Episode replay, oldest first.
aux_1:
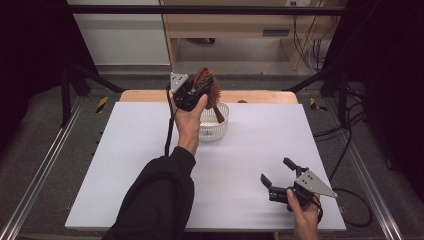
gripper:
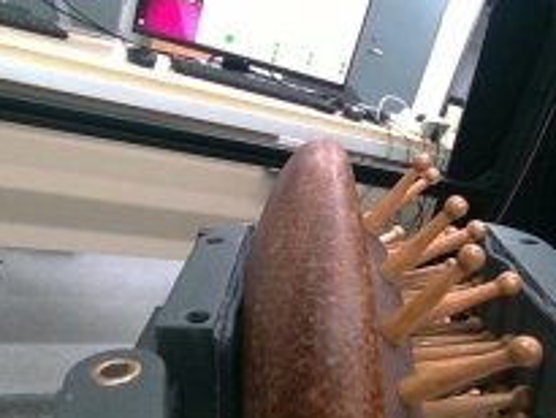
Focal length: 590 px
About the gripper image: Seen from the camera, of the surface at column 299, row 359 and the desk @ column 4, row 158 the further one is the desk @ column 4, row 158.
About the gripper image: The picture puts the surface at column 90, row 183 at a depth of 1.27 m.
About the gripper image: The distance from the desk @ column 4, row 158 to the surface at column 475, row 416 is 1.25 m.
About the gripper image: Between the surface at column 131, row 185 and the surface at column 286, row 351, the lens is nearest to the surface at column 286, row 351.
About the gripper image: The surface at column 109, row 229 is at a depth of 1.34 m.
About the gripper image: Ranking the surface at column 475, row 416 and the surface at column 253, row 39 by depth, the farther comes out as the surface at column 253, row 39.
